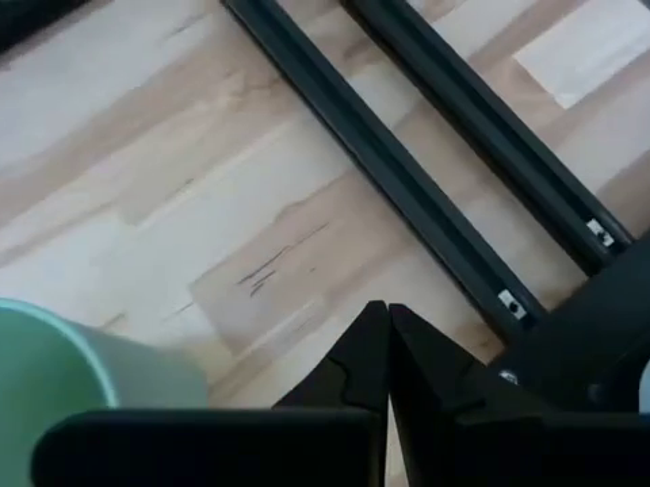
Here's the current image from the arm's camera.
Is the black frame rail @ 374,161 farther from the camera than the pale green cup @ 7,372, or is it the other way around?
the black frame rail
